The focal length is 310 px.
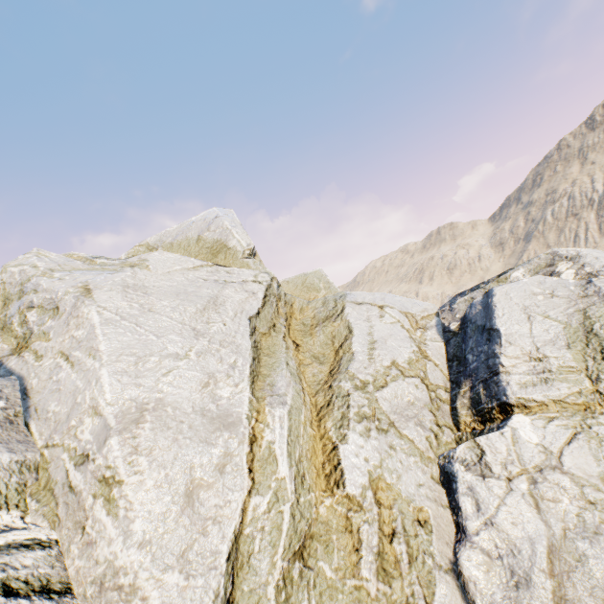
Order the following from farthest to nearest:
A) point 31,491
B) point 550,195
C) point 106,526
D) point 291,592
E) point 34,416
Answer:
point 550,195 > point 34,416 > point 31,491 > point 291,592 > point 106,526

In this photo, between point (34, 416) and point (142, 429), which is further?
point (34, 416)

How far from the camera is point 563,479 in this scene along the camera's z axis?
449 cm

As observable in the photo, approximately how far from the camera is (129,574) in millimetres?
3212

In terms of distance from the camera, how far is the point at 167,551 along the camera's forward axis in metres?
3.43

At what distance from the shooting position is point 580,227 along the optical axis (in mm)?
54631

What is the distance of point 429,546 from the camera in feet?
15.0

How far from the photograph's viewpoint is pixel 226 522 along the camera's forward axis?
151 inches

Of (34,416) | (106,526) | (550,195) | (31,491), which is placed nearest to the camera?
(106,526)

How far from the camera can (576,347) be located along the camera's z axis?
5.69 m

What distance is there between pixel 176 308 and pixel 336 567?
5268 millimetres

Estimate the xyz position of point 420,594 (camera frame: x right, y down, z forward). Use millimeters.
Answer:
(1574, 3902, 4073)

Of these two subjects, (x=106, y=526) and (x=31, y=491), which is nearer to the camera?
(x=106, y=526)

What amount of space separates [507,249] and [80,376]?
8577 cm

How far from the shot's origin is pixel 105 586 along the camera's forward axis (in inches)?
128

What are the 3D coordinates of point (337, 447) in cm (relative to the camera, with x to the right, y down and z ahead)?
(64, 261, 549)

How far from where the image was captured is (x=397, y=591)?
402cm

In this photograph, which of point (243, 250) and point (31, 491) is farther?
point (243, 250)

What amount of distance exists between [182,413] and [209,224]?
22.8ft

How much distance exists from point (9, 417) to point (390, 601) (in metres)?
6.32

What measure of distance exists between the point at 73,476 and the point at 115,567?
4.70ft

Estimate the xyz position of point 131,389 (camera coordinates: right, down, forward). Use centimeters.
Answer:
(-263, 136, 474)

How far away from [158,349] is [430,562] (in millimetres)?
5414
